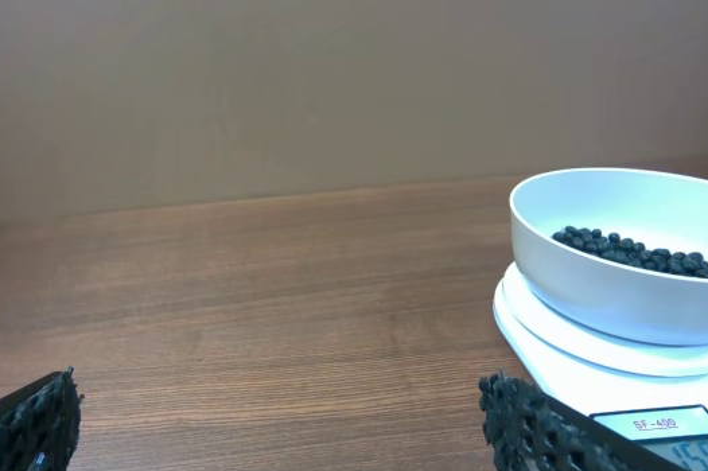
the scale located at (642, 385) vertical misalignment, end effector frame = Down by 12.1 cm.
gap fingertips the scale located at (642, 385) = 27.6 cm.
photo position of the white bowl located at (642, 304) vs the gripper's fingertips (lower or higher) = Higher.
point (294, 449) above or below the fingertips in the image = Below.
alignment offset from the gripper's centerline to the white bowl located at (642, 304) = Right by 19.5 cm, down by 6.4 cm.
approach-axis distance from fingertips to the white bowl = 13.1 cm.
